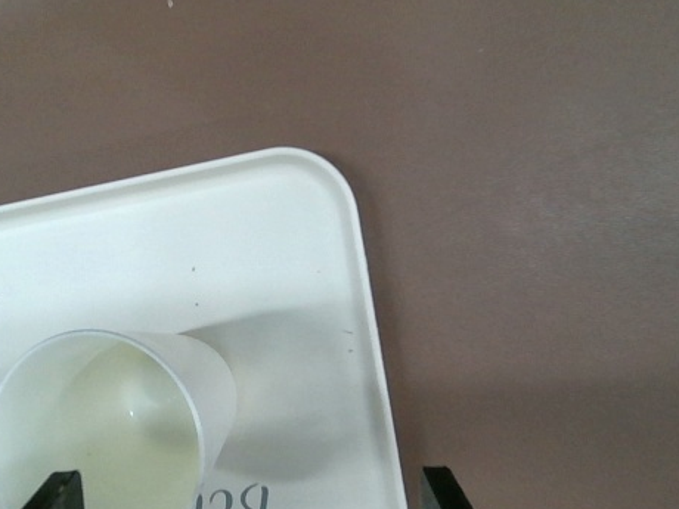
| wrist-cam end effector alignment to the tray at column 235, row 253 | 0.5 inches to the left; 2.2 inches up |
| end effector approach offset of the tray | 4.2 inches |
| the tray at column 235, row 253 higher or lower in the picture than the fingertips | Higher |
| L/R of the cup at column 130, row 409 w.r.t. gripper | Left |
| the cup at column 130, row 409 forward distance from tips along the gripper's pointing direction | 4.2 inches |
